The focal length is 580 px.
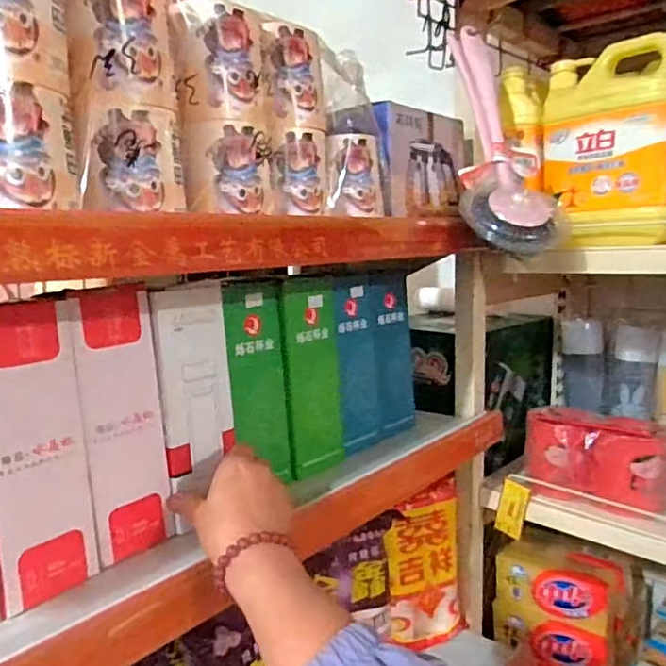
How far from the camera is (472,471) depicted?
0.842 m

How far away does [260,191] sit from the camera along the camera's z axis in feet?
1.536

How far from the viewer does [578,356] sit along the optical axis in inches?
39.49

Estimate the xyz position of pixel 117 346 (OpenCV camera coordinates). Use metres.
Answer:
(-0.168, 0.011, 0.456)

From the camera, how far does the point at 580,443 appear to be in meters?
0.761

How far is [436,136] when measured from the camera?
68.9 cm

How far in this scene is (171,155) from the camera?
40.7 centimetres

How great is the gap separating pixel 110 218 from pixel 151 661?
1.544 ft

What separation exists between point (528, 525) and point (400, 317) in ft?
1.328

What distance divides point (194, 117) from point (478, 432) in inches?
20.34

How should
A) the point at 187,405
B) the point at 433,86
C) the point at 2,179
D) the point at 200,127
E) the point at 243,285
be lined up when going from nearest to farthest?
the point at 2,179 → the point at 200,127 → the point at 187,405 → the point at 243,285 → the point at 433,86

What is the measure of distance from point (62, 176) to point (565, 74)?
2.103 ft

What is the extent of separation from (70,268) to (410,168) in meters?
0.413

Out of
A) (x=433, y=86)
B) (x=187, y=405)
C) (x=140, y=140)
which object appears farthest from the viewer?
(x=433, y=86)

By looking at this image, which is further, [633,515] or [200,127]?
[633,515]

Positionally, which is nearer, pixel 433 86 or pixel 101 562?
pixel 101 562

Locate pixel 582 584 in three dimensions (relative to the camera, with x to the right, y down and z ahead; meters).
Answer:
(0.355, 0.358, 0.830)

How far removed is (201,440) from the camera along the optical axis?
51.6 centimetres

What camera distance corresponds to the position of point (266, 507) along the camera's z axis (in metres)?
0.429

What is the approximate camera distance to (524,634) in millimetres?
888

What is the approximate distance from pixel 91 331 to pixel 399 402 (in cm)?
42.2

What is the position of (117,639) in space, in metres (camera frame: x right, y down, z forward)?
(-0.140, 0.198, 0.378)

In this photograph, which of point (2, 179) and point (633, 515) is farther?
point (633, 515)
